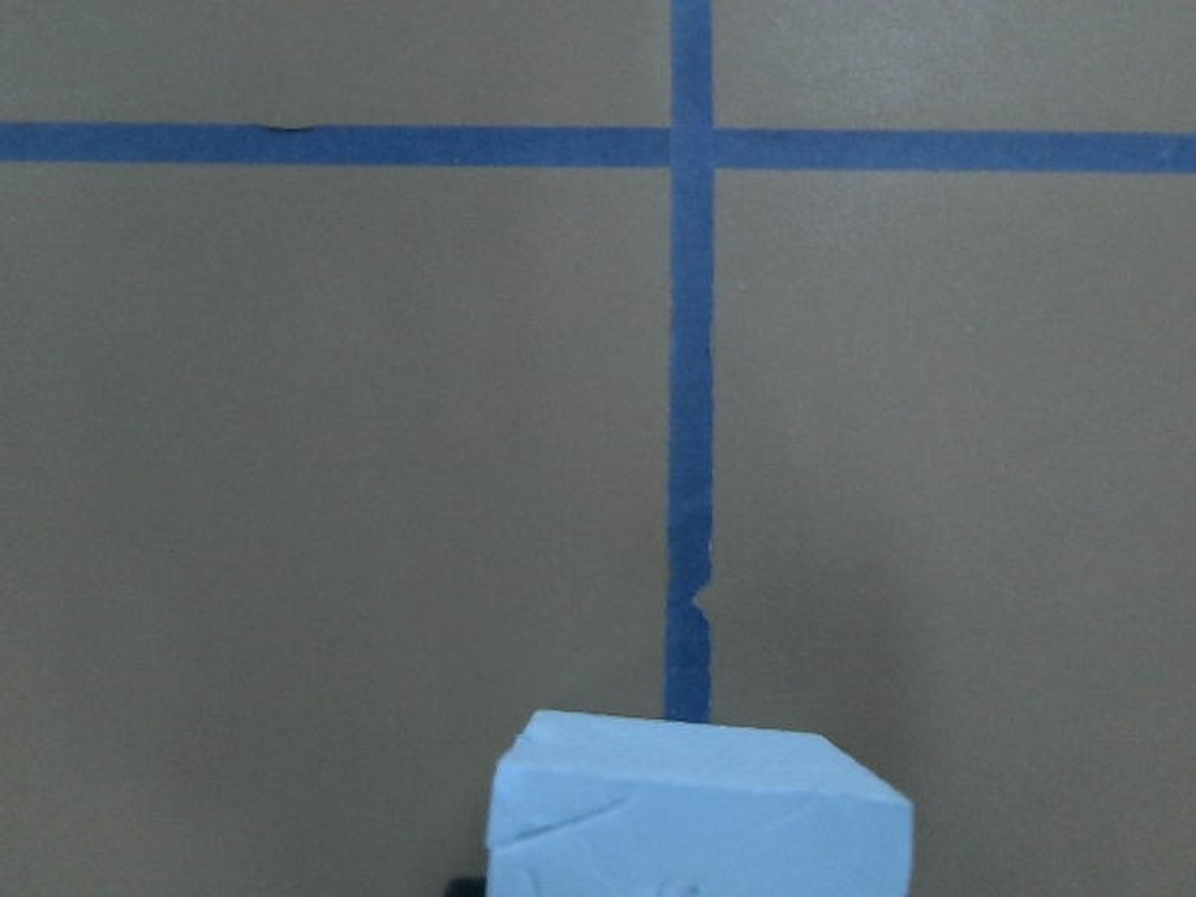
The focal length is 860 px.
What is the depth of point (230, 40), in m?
0.21
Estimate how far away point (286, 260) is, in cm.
19.9
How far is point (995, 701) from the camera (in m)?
0.18
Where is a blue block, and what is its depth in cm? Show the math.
Pixel: (612, 804)
Edge pixels: (492, 804), (911, 804)
Apparent size = 911 - 492 = 419 px
Physical size ~ 5.9 cm
Depth = focal length * physical size / apparent size = 860 * 5.9 / 419 = 12.1 cm
